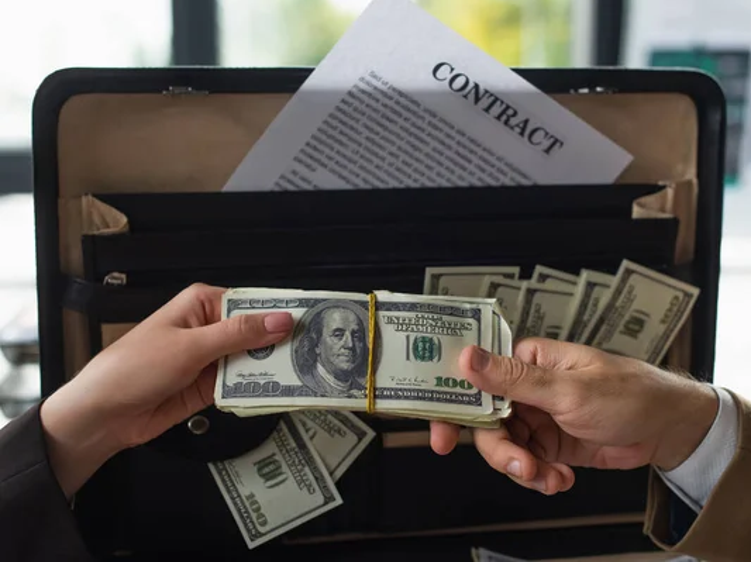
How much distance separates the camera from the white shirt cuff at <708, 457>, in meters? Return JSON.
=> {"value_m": 0.688}
